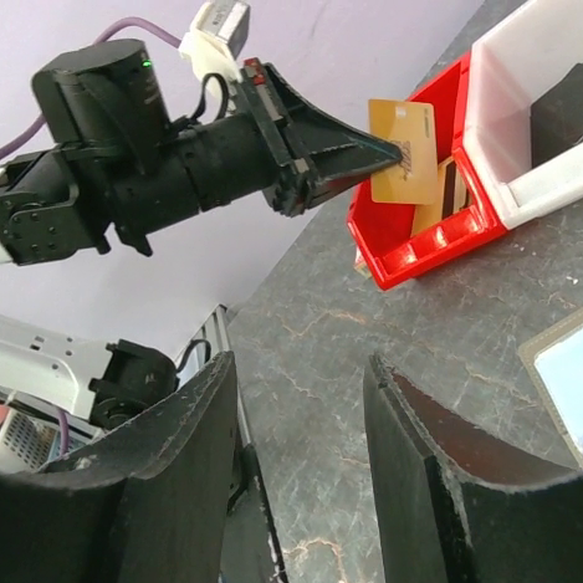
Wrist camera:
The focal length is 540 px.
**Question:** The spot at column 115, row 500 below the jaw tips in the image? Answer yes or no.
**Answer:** Yes.

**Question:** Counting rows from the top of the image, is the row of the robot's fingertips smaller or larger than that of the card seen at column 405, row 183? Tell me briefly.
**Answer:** The row number is larger for the robot's fingertips.

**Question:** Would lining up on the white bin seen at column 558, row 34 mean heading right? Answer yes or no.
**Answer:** Yes

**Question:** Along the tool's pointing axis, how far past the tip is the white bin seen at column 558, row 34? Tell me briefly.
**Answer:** 34.7 cm ahead.

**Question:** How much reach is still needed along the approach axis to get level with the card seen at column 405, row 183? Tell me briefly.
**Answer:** Looks like 24.7 cm.

